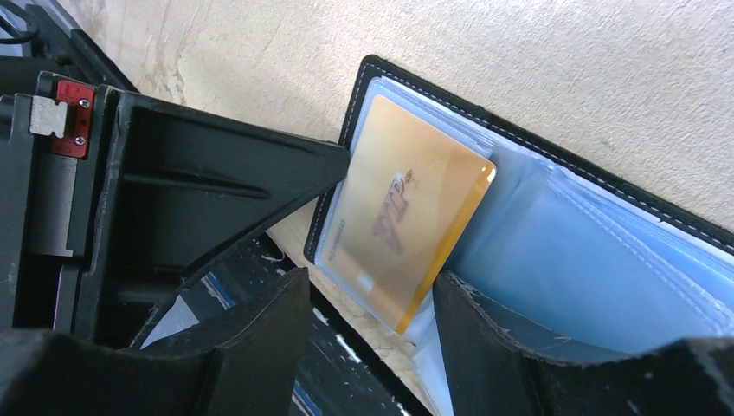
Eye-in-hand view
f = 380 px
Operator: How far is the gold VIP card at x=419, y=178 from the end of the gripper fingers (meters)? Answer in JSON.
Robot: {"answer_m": 0.045}
